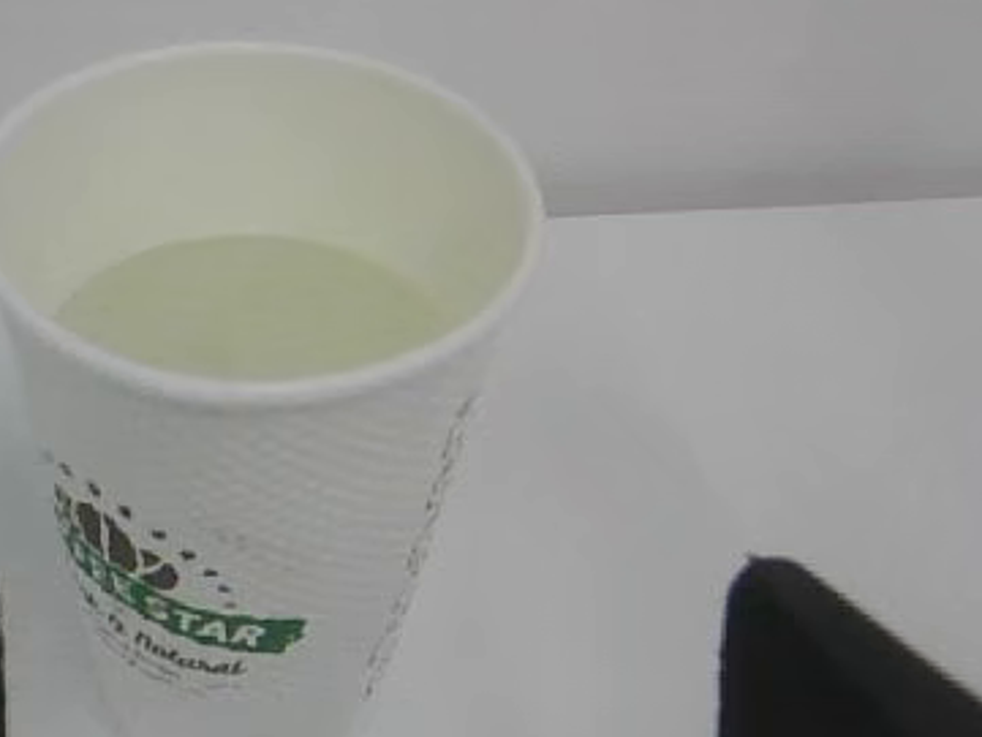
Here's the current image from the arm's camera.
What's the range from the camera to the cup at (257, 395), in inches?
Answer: Around 6.5 in
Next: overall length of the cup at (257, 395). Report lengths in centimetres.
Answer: Around 11.5 cm
